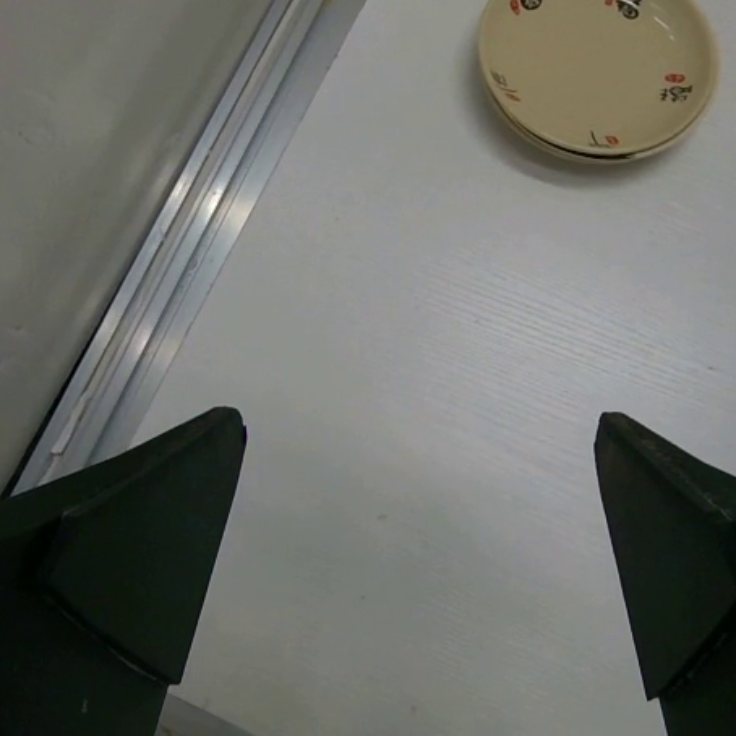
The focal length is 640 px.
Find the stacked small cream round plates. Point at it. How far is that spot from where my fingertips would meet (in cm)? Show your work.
Where the fingertips would meet: pixel (415, 424), depth ≈ 14.9 cm
Stacked small cream round plates: pixel (599, 59), depth ≈ 42.8 cm
Forward = object depth − fingertip depth = 42.8 − 14.9 = 27.9 cm
Right of the fingertips ≈ 11.4 cm
Down from the fingertips ≈ -21.5 cm
Distance = √(forward² + right² + down²) = √(27.9² + 11.4² + (-21.5)²) = 37.0 cm
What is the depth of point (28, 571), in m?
0.07
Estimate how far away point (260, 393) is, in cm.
38.0
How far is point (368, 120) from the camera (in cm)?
41.7
